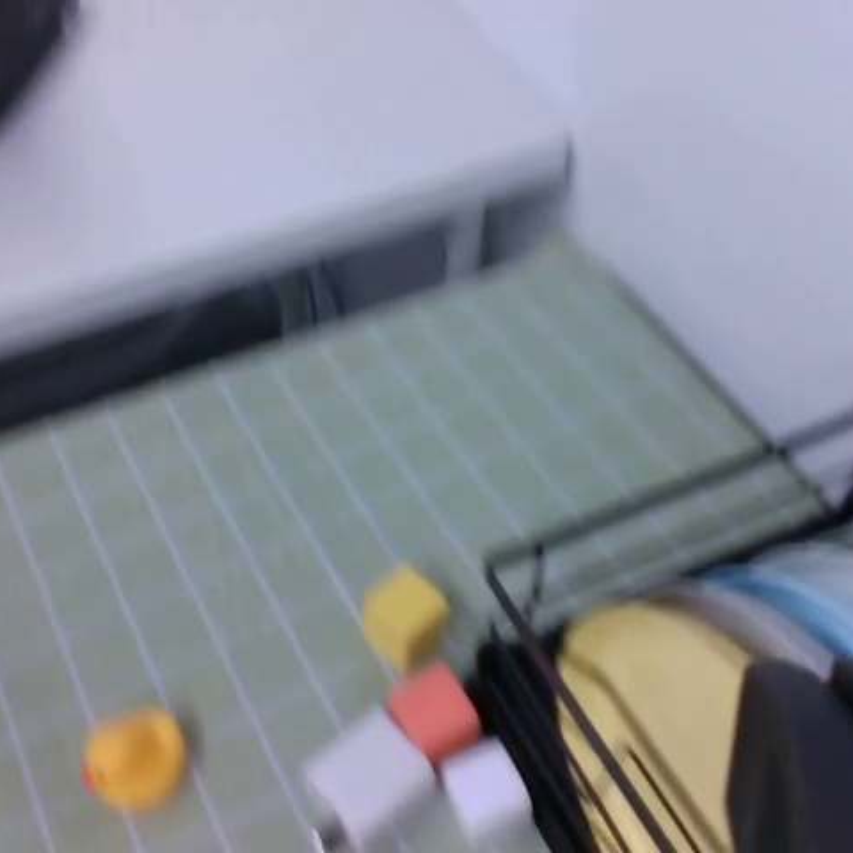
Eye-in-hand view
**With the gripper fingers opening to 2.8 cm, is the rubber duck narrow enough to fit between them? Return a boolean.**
False

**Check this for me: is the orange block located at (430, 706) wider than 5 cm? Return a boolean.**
False

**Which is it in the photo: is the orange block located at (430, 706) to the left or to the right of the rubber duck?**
right

